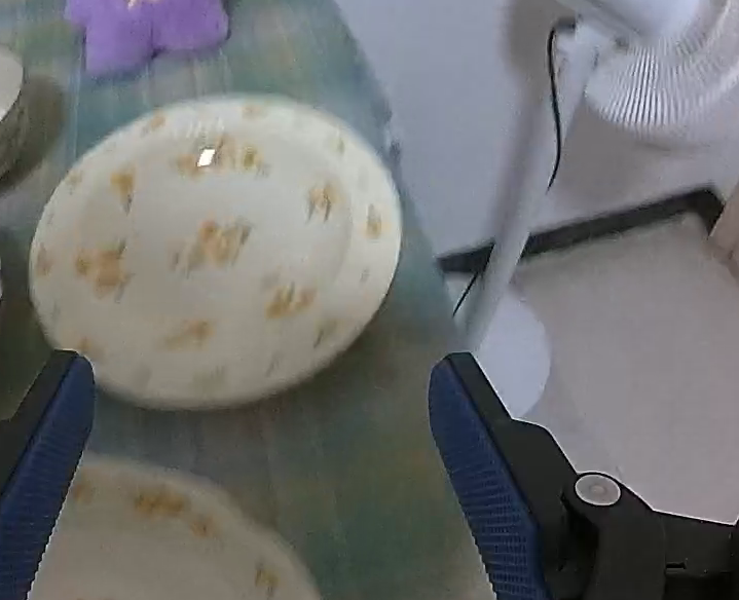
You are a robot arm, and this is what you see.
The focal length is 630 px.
Input: hey which is further back, the spot at pixel (384, 526) or the spot at pixel (143, 89)
Output: spot at pixel (143, 89)
Input: How far from the spot at pixel (320, 170) is the spot at pixel (110, 473)? Answer in inches. Just the number.
Output: 8.1
Input: what's the real distance the spot at pixel (380, 539) to the spot at pixel (218, 455)
Answer in inches. Just the number.
Output: 3.5
Input: What distance is there between the spot at pixel (480, 503) and the spot at pixel (384, 526)? Answer in inches. Just the number.
Output: 7.9
Input: How much farther from the viewer is the spot at pixel (218, 455) than the spot at pixel (480, 503)? Answer in inches. Just the number.
Output: 8.0
Input: Checking: how far is the spot at pixel (110, 473) from my camera right now? Answer in inches. Just the number.
Output: 10.0
